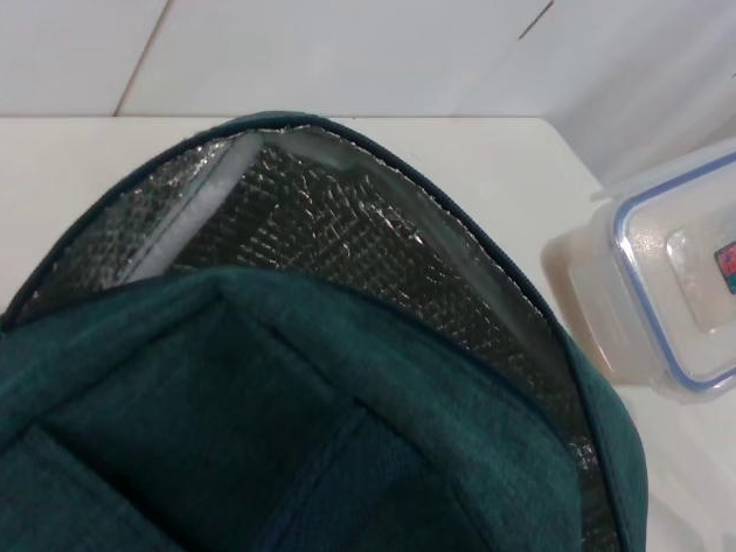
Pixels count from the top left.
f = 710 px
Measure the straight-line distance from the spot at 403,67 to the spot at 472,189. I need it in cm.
15 centimeters
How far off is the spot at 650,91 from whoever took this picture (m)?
1.00 meters
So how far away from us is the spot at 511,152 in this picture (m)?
0.78 meters
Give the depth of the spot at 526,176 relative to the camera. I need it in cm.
77 centimeters
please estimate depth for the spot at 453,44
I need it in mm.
602 millimeters
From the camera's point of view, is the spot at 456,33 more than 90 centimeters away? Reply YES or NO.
NO
